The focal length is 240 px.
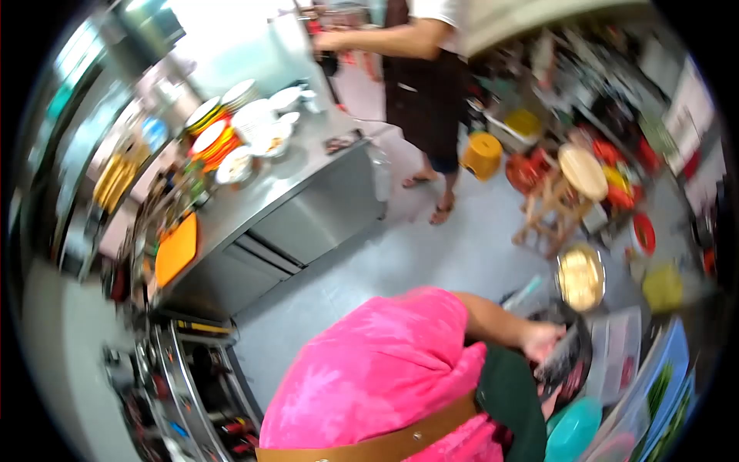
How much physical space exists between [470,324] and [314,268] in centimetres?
131.2

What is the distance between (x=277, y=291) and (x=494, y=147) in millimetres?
1697

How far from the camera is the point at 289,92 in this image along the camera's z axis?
0.949 m

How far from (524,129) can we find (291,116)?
191.2 cm

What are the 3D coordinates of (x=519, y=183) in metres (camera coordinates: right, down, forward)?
(1.012, -0.359, 1.379)

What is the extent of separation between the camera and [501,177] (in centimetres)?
148.7

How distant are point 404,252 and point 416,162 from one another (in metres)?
0.627

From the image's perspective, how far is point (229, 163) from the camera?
89.6 cm

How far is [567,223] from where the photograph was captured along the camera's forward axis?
1.023m

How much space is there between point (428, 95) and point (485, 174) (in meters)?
0.839

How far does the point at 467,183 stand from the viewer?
4.906ft

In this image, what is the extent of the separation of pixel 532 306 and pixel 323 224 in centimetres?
128.2

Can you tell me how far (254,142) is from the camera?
2.972 ft

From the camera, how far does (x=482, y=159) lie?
1315mm

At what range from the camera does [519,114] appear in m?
1.565

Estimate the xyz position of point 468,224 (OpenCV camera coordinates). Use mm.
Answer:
(624, -68, 1443)

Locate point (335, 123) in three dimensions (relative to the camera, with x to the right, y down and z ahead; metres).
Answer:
(-0.173, -0.528, 1.024)

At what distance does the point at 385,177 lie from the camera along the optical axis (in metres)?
1.125
